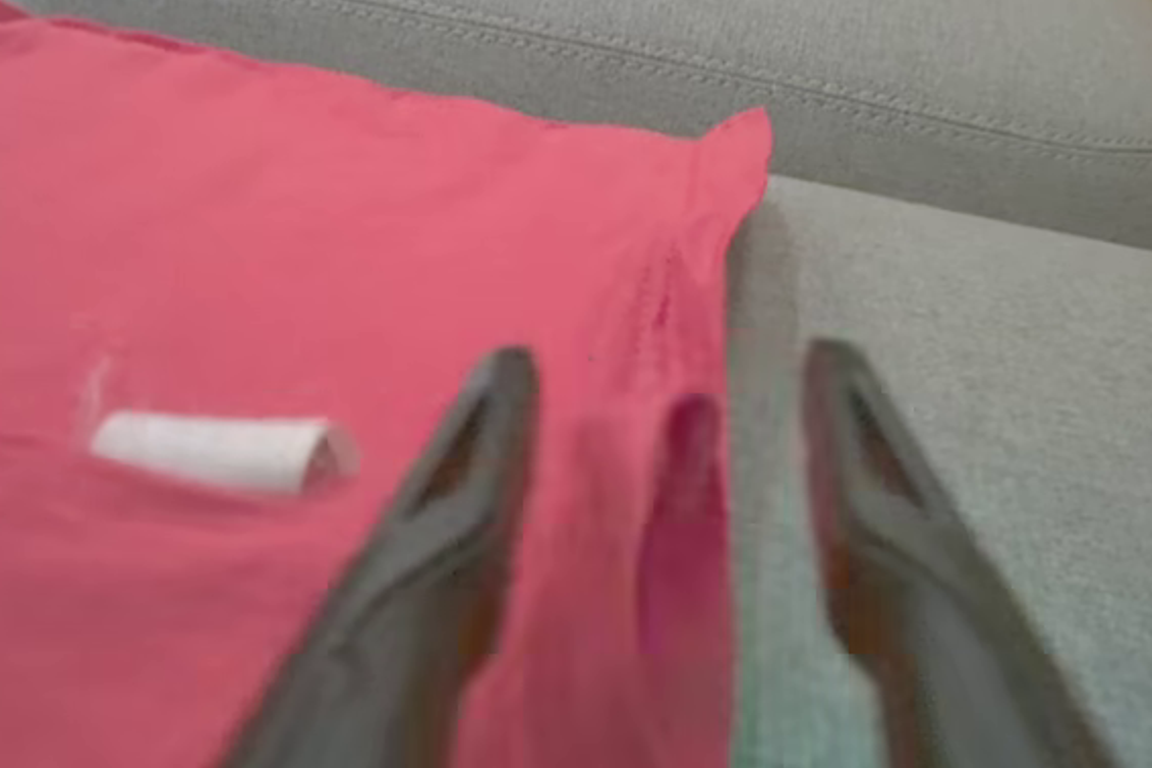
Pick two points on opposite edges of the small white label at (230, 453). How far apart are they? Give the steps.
Real size: about 3.8 cm
Edges: (90, 447), (354, 459)
Size in pixels = sqrt((354 - 90)^2 + (459 - 447)^2) = 264 px
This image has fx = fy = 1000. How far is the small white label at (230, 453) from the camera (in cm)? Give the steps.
Depth = focal length * real size / size in pixels = 1000 * 3.8 / 264 = 14.4 cm
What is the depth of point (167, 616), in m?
0.12
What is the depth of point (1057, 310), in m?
0.23
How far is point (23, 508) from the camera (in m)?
0.13
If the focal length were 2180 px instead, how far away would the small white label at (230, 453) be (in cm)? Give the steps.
Depth = focal length * real size / size in pixels = 2180 * 3.8 / 264 = 31.4 cm
